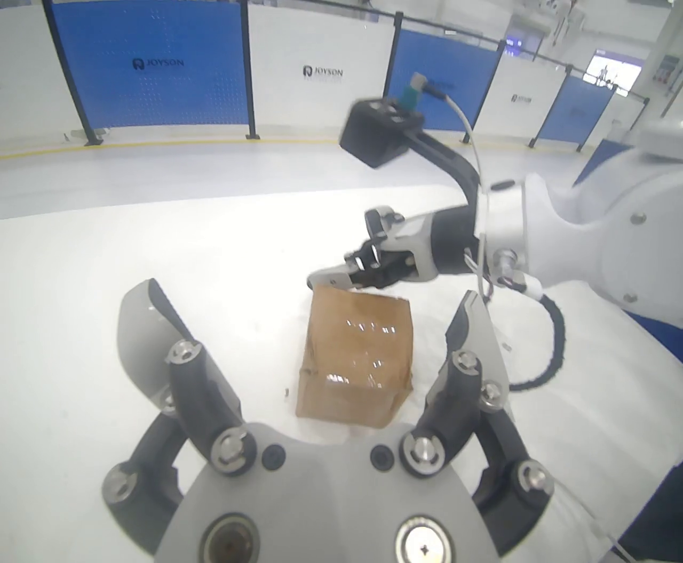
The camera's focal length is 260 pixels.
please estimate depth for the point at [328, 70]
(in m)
~2.53 meters

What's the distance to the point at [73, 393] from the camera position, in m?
~0.21 meters

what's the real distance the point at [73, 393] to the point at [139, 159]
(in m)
~2.68 meters

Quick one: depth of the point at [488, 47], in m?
~2.78 meters

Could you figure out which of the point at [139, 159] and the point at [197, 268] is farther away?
The point at [139, 159]

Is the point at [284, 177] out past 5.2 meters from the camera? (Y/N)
N

